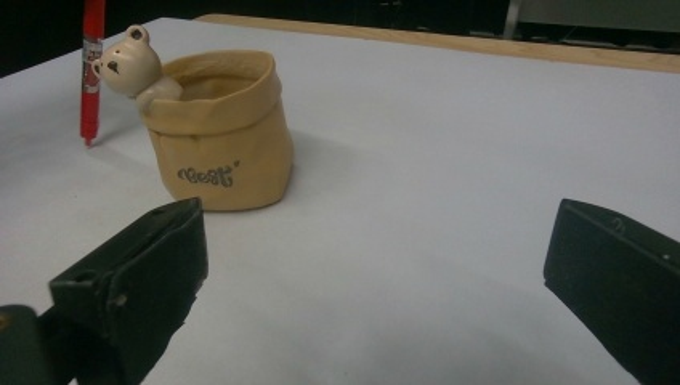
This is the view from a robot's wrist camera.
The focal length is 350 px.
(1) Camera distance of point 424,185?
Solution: 22.0 cm.
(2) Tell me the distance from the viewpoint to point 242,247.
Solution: 19.7 cm.
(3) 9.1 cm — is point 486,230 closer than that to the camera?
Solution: No.
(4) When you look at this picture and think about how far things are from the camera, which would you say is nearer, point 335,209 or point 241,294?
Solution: Point 241,294.
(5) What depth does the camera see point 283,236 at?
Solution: 20.0 cm.
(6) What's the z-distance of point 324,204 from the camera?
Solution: 21.6 cm.
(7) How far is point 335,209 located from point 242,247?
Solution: 5.8 cm.
